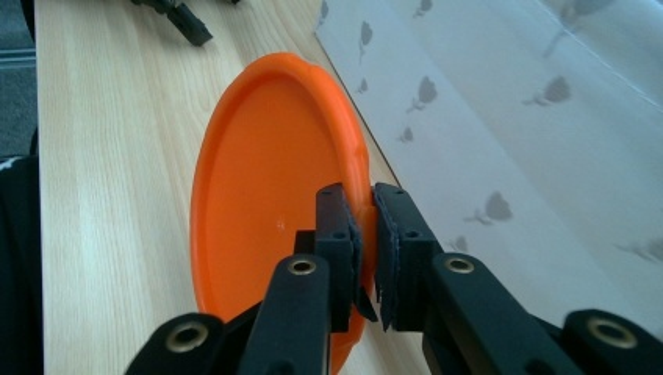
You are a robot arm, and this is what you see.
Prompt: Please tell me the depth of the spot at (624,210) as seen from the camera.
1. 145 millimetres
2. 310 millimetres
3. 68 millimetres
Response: 1

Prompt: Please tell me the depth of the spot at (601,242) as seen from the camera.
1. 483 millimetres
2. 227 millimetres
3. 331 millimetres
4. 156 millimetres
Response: 4

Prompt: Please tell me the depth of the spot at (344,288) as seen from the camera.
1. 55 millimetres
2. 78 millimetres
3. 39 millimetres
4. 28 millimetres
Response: 2

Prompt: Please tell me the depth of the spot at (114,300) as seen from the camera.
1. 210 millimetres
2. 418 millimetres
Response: 1

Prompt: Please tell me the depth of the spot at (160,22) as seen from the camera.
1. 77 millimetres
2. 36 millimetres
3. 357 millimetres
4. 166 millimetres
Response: 3

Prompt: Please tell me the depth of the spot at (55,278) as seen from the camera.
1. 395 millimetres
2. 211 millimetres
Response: 2

